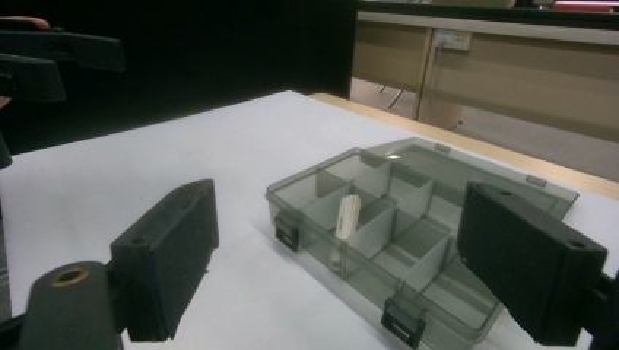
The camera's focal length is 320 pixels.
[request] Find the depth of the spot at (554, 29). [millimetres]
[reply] 1126
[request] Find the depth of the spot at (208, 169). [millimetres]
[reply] 401
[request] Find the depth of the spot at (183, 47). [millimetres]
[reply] 625
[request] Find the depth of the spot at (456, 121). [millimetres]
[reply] 2066
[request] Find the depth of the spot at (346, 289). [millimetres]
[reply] 241
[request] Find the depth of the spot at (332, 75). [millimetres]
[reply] 1107
